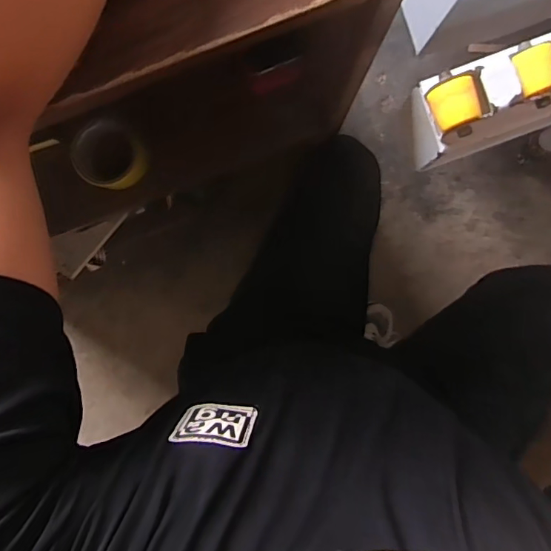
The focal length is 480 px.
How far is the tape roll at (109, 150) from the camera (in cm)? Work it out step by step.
Edges: (69, 154), (148, 154)
Real size ≈ 11.0 cm
Size in pixels = 148 − 69 = 79 px
Distance = focal length × real size / size in pixels = 480 × 11.0 / 79 = 66.8 cm
